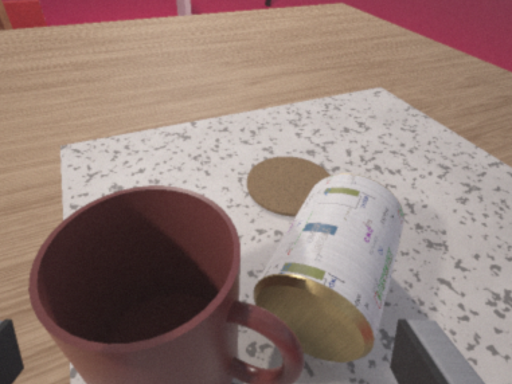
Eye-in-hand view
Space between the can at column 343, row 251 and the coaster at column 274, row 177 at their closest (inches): 0.8 in
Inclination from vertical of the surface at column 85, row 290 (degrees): 0°
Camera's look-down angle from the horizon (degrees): 42°
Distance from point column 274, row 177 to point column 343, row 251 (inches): 6.6 in
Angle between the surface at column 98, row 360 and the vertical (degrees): 0°
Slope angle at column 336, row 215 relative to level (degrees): 11°
